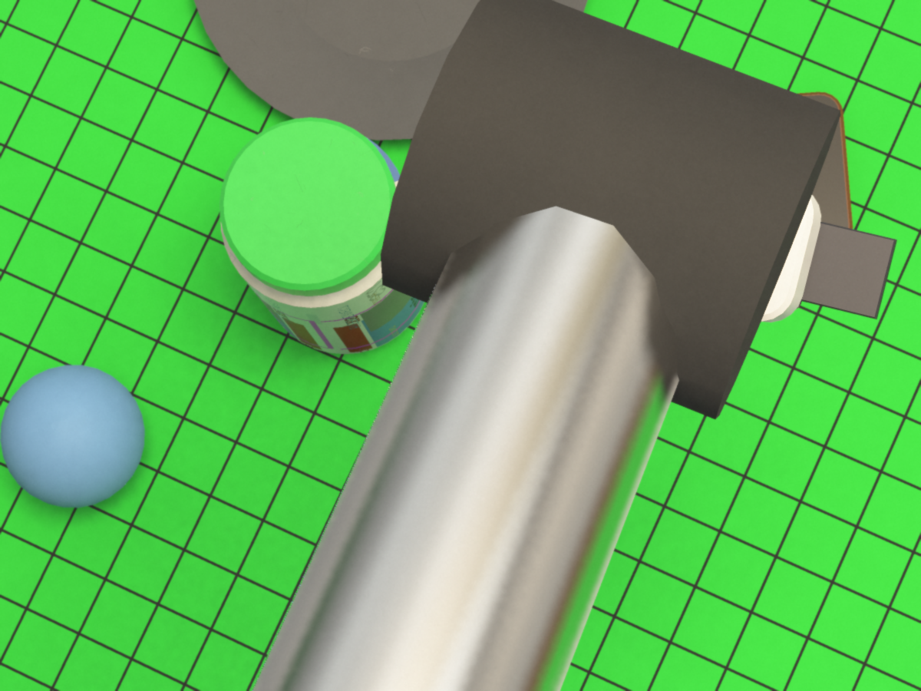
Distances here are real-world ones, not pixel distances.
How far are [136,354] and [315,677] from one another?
23.48 inches

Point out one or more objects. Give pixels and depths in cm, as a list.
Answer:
- ball [72, 436]: 93.3 cm

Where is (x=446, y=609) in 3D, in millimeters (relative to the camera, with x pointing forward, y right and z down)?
(418, -3, 47)

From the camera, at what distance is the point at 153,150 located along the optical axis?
101.4cm

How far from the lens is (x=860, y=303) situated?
650mm

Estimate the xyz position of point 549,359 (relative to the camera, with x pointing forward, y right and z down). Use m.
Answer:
(0.443, 0.017, 0.003)

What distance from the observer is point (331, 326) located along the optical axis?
925 mm

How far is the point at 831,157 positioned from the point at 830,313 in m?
0.07

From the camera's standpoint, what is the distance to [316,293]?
87.7 centimetres

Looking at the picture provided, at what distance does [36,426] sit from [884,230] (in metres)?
0.36

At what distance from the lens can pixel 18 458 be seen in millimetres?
941

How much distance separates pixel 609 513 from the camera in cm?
44.5

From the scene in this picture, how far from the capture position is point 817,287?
65.3cm

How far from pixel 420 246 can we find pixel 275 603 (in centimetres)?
52.0

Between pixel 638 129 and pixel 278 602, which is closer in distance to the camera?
pixel 638 129

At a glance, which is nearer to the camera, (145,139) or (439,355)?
(439,355)

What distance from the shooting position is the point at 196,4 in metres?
1.01

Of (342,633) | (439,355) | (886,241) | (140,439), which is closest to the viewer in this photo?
(342,633)
